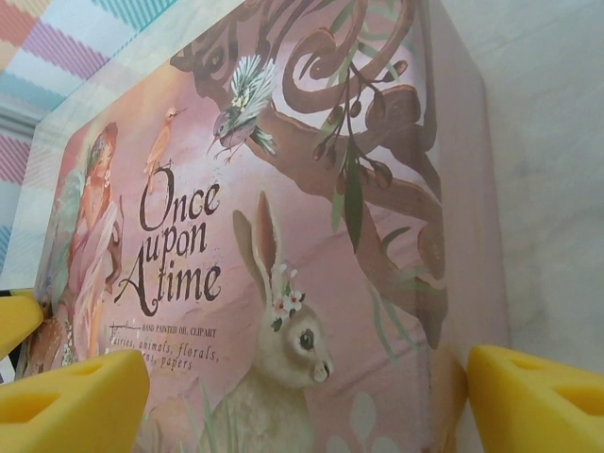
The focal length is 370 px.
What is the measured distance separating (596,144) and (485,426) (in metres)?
0.107

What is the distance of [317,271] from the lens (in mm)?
94

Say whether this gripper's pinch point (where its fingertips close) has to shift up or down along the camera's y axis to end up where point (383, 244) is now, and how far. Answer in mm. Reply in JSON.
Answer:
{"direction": "up", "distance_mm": 31}

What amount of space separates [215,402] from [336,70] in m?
0.101

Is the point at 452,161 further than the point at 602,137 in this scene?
No

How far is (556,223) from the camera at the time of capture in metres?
0.132

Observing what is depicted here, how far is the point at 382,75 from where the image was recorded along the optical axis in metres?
0.094

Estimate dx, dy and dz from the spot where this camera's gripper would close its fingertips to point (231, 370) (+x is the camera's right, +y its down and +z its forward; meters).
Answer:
(-0.020, 0.005, 0.012)

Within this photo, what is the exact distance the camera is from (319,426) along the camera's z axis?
0.279 ft

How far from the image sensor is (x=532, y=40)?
0.490 ft

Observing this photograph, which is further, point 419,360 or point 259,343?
point 259,343

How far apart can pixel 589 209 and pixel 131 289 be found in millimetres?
171

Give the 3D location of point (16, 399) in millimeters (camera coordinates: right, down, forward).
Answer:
(-55, 33, 71)

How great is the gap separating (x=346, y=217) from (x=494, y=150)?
0.095 meters

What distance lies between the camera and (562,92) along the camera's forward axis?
13.9 centimetres

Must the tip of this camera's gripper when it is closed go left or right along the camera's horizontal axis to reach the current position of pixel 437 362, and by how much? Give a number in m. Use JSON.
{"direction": "right", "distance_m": 0.027}

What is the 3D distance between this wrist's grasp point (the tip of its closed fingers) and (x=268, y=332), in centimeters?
1.3

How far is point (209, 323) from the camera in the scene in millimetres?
115

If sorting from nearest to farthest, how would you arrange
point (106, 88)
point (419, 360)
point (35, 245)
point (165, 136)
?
point (419, 360), point (165, 136), point (106, 88), point (35, 245)

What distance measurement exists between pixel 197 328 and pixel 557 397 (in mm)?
94

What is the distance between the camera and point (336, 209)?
9.4 cm

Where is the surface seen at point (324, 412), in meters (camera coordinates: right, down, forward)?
(0.006, 0.043, 0.085)

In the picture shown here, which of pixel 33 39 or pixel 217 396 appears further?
pixel 33 39

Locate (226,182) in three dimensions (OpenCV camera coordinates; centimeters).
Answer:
(-2.4, -1.5, 12.3)

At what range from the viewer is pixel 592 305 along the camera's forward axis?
121mm

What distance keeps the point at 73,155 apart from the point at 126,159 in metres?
0.076

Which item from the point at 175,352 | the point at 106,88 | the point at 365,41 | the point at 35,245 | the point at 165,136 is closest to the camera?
the point at 365,41
